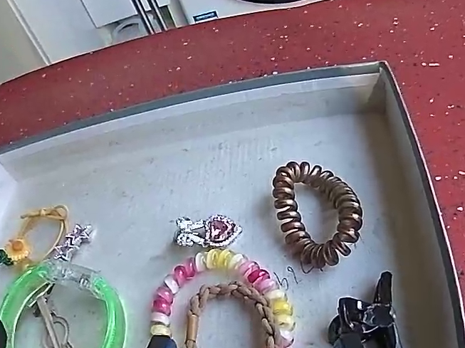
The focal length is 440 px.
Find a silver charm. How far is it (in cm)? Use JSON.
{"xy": [214, 231], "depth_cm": 21.6}
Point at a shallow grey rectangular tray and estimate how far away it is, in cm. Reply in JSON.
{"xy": [194, 154], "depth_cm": 26.6}
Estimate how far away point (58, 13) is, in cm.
92.4
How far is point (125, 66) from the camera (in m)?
0.371
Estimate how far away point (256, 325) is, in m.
0.191
